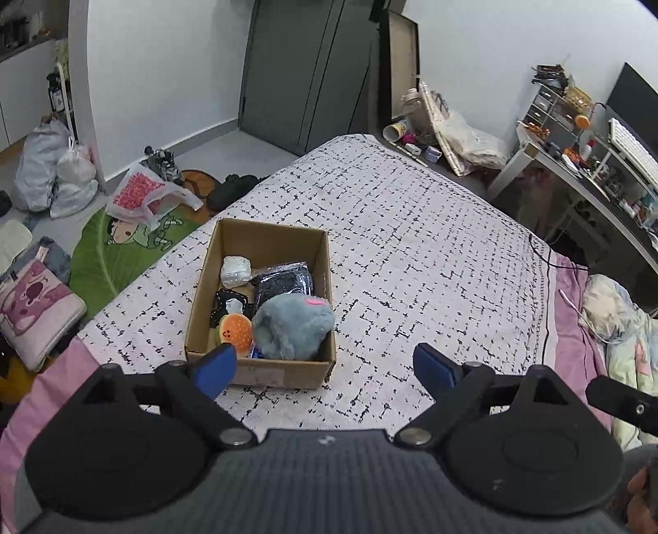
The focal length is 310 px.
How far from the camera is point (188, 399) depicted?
0.236 feet

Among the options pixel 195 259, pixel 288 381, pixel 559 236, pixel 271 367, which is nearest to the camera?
pixel 271 367

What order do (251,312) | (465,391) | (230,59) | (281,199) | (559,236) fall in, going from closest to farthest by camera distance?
(465,391), (251,312), (281,199), (559,236), (230,59)

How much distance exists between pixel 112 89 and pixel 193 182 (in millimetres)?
594

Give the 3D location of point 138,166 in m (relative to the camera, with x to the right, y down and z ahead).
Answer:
(-0.770, -0.442, 1.040)

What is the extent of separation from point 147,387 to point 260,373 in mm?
235

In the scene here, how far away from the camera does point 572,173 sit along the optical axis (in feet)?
1.994

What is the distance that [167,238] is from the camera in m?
1.016

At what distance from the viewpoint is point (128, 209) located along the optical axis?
38.26 inches

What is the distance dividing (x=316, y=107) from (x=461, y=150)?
808mm

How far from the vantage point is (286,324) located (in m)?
0.297

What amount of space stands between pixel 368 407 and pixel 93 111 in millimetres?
1329

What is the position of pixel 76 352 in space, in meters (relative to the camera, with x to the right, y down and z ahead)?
(-0.338, 0.107, 0.303)

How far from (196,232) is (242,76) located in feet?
4.656

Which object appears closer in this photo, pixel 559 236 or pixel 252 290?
pixel 252 290

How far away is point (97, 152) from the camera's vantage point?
94.4 centimetres

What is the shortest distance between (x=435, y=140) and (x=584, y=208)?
0.655 m

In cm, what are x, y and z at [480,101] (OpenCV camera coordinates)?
(62.3, -69.2, 97.2)

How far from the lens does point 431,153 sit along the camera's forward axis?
911 mm

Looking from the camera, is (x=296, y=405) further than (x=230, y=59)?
No

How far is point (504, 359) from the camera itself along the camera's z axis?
0.442 m

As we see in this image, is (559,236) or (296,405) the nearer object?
(296,405)

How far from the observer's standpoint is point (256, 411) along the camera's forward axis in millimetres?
334
